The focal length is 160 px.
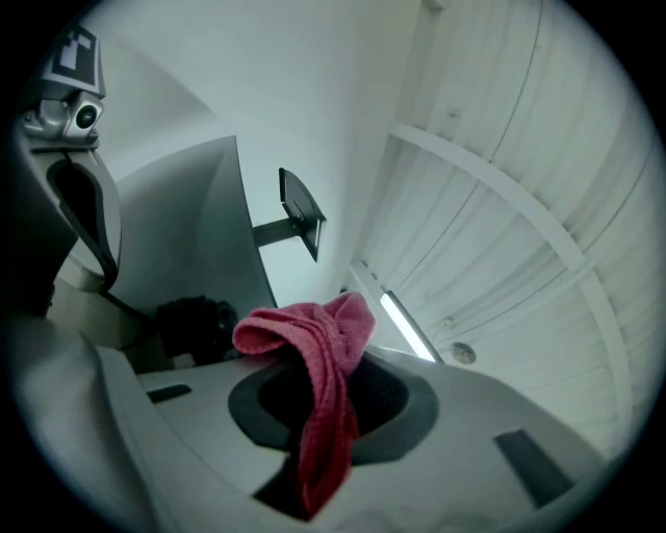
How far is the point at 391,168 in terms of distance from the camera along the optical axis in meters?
1.252

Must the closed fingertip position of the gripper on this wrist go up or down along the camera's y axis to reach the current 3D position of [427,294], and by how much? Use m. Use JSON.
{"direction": "down", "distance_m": 0.227}

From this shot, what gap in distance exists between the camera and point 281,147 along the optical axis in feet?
2.581

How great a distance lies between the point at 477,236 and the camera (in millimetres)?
838

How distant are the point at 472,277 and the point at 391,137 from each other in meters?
1.249

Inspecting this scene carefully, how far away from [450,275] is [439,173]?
0.792 meters

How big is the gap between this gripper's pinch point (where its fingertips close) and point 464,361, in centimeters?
123.9

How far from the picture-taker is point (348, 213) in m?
1.490

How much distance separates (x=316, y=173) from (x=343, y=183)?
0.261m

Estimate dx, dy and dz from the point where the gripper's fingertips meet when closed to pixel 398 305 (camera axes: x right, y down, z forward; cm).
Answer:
(52.7, 28.3, 112.1)

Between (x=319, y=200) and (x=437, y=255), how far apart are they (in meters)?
1.075

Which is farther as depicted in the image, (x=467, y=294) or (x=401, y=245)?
(x=401, y=245)

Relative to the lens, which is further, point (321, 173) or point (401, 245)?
point (401, 245)

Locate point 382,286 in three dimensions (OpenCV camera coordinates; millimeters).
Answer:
(623, 288, 2014)

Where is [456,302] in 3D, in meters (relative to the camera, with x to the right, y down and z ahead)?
(1.012, 0.313, 1.107)

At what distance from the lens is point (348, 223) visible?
1597 millimetres

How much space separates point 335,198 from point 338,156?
1.157 feet

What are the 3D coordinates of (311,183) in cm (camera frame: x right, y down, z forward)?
(-17.3, -59.9, 107.7)

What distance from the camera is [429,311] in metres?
1.403

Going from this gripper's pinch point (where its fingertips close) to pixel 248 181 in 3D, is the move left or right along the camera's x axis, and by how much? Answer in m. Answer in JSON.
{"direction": "left", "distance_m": 0.544}

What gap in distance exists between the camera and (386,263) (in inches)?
70.89

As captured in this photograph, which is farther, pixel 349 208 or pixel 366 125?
pixel 349 208

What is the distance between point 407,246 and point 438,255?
33.5 cm

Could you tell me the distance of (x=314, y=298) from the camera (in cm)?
264.3

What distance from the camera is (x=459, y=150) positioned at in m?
0.651
